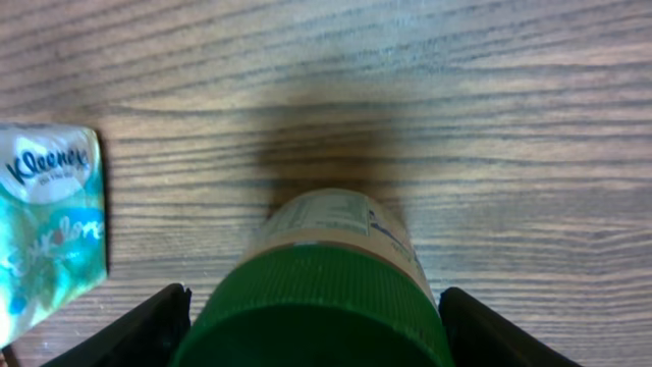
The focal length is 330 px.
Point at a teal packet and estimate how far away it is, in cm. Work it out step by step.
Location: (53, 254)
Edges: (53, 125), (53, 311)
Span in the image = 311 − 125 = 186 px
True span ≈ 7.5 cm
Depth = focal length × true span ÷ span in the image = 330 × 7.5 ÷ 186 = 13.3 cm
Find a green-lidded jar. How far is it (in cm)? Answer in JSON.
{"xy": [322, 302], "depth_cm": 6.2}
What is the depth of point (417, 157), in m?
0.135
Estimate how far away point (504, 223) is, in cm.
13.8
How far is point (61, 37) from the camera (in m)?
0.137
